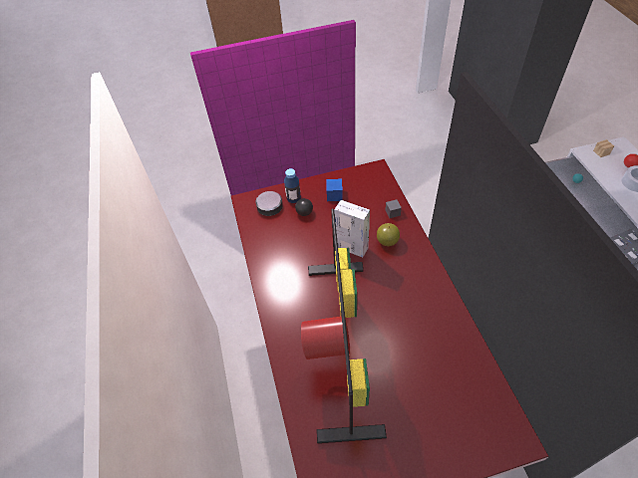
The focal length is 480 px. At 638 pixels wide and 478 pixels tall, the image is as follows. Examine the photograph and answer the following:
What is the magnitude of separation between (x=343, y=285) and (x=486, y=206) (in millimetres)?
726

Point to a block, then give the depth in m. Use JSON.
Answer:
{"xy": [334, 189], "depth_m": 1.548}

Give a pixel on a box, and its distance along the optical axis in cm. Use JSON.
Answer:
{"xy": [352, 227], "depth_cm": 135.3}

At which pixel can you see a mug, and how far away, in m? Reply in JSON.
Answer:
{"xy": [323, 338], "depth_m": 1.084}

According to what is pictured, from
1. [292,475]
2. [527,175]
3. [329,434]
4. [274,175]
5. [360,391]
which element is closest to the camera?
[360,391]

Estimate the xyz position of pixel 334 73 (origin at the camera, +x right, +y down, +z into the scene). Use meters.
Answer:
(0.057, -0.615, 1.788)

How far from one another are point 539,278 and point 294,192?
30.53 inches

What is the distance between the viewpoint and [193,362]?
144.6cm

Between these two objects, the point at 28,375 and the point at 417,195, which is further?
the point at 417,195

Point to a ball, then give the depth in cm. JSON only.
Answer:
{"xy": [304, 207], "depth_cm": 151.0}

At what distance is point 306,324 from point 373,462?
13.51 inches

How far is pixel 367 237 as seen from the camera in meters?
1.404

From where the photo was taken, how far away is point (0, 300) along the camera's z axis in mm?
2407

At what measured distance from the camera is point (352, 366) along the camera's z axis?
96.2 centimetres

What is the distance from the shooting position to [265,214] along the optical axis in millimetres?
1553

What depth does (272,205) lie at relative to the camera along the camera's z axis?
1.542 metres

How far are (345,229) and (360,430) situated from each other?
538mm

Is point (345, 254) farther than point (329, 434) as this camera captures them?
Yes

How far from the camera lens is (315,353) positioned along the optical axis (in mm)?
1094

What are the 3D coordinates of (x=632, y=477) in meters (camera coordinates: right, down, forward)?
(1.148, 0.874, 1.768)

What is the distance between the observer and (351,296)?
1.071 meters
